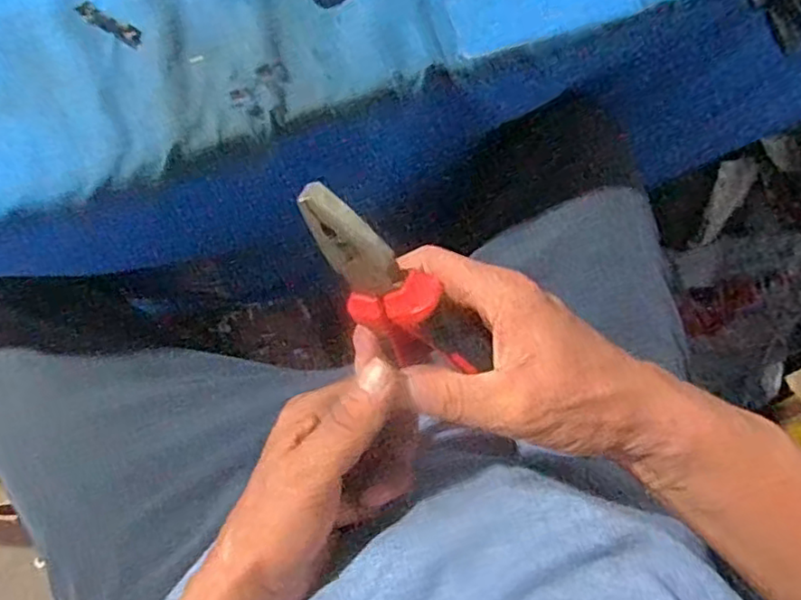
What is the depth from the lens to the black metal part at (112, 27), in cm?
37.7
